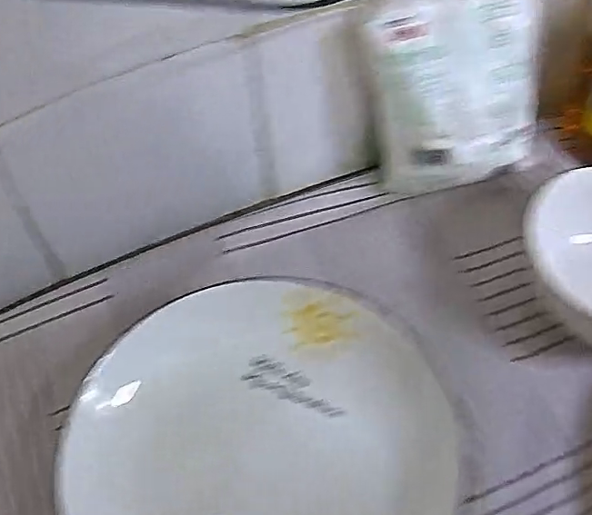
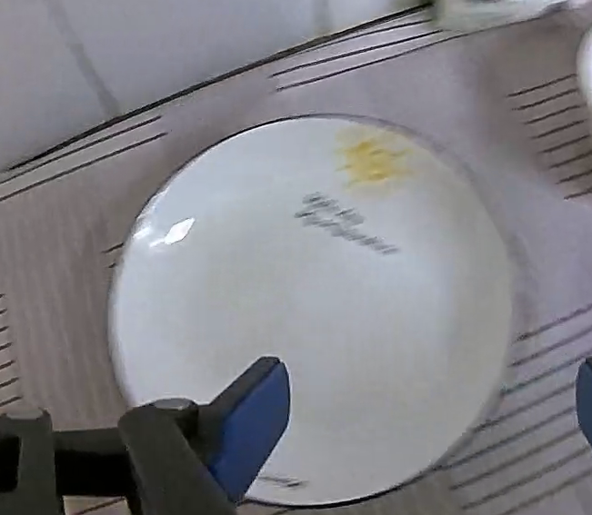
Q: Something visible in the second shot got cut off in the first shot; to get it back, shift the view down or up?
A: down
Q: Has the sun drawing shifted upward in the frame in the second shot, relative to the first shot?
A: yes
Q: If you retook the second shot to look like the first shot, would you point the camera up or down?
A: up
